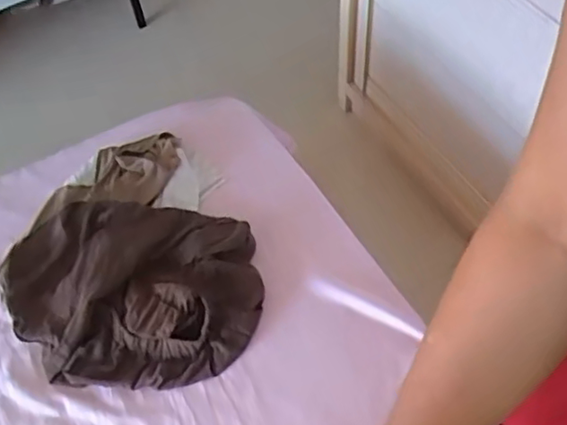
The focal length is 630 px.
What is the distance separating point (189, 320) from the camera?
843 millimetres

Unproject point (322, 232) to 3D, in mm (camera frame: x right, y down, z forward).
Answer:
(61, 32, 997)

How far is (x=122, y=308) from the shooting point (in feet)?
2.808

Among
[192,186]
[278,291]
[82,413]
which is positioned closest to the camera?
[82,413]

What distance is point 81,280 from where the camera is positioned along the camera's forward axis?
87.3 cm

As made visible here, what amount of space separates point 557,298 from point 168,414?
0.585 metres

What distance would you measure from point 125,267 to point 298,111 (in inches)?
40.67

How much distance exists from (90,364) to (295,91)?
108.8 centimetres

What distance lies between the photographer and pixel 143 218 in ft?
3.164

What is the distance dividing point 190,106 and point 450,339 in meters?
0.844

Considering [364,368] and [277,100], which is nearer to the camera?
[364,368]

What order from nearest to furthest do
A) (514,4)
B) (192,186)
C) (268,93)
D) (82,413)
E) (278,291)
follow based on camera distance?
(82,413) < (278,291) < (192,186) < (514,4) < (268,93)

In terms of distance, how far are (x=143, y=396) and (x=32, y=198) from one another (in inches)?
16.18

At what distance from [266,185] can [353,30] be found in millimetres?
647

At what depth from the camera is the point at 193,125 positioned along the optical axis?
109.4cm

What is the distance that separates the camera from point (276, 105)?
5.717 feet

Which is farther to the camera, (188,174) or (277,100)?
(277,100)

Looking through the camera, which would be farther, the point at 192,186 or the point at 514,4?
the point at 514,4

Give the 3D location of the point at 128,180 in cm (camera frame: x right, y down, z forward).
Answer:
(-25.0, -5.1, 100.6)

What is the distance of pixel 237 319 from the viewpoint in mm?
849

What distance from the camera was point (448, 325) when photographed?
0.380 metres

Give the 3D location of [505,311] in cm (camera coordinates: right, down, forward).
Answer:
(12.9, 5.8, 37.1)

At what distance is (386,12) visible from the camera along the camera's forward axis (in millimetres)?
1399
